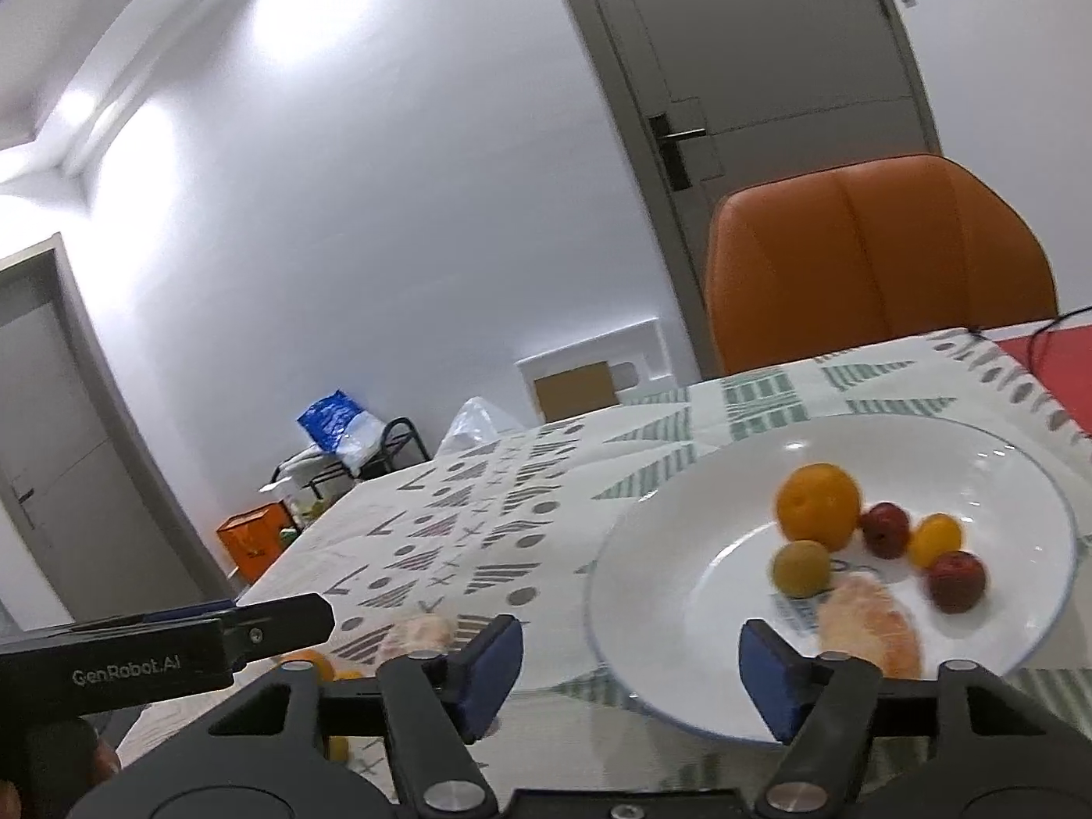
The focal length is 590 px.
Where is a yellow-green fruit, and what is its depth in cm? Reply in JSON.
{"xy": [804, 563], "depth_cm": 24.2}
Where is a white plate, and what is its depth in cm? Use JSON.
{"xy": [678, 577], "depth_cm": 28.0}
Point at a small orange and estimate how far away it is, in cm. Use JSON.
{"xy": [821, 499], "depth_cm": 25.4}
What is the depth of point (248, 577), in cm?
238.5
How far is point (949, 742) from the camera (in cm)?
6.2
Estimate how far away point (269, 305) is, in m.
1.839
